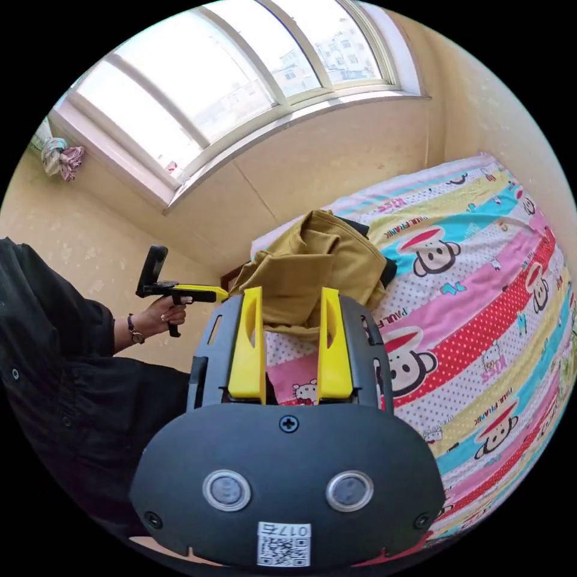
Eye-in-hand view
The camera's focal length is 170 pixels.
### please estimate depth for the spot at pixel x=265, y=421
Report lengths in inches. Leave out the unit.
1.8

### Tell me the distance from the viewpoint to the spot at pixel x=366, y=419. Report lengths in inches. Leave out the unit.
1.7

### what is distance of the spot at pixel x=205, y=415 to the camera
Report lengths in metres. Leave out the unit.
0.044

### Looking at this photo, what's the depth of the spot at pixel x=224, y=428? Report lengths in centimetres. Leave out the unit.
4.2

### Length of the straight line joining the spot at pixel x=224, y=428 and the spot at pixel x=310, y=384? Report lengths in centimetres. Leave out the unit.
38.5

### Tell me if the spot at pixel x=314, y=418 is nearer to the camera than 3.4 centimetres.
No.

